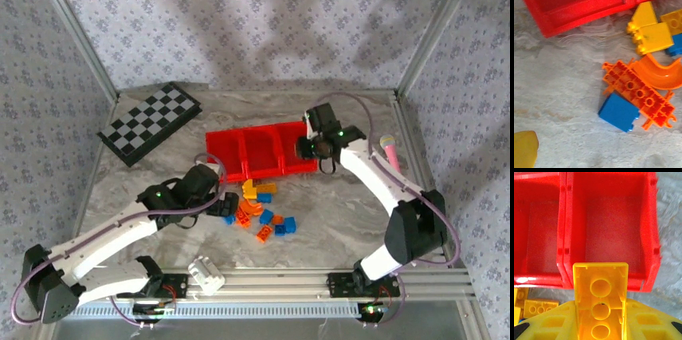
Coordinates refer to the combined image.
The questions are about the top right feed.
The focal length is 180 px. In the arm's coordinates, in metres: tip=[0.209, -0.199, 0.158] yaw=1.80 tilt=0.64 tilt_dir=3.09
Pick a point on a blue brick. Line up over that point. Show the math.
Blue brick: at (619, 112)
Where the gripper would land: (605, 120)
Gap right in the image ≈ 0.015 m
Gap up in the image ≈ 0.009 m
Image right, in the arm's axes = (cos(yaw), sin(yaw)) = (cos(1.80), sin(1.80)) = (-0.227, 0.974)
Image up, in the arm's axes = (-sin(yaw), cos(yaw)) = (-0.974, -0.227)
Move = gap right × image right + gap up × image up = 0.015 × (-0.227, 0.974) + 0.009 × (-0.974, -0.227) = (-0.012, 0.013) m
New position = tip + move = (0.209, -0.199) + (-0.012, 0.013) = (0.197, -0.186) m
Length of the move = √((-0.012)² + 0.013²) = 0.018 m
Lined up to begin with (within 0.02 m)? 0.018 < 0.02, so yes
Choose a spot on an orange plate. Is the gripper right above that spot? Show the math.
Orange plate: at (639, 96)
Where the gripper would land: (605, 120)
Gap right in the image ≈ 0.043 m
Gap up in the image ≈ 0.028 m
Image right, in the arm's axes = (cos(yaw), sin(yaw)) = (cos(1.80), sin(1.80)) = (-0.227, 0.974)
Image up, in the arm's axes = (-sin(yaw), cos(yaw)) = (-0.974, -0.227)
Move = gap right × image right + gap up × image up = 0.043 × (-0.227, 0.974) + 0.028 × (-0.974, -0.227) = (-0.037, 0.036) m
New position = tip + move = (0.209, -0.199) + (-0.037, 0.036) = (0.172, -0.163) m
Length of the move = √((-0.037)² + 0.036²) = 0.052 m
Lined up (within 0.02 m)? 0.052 ≥ 0.02, so no
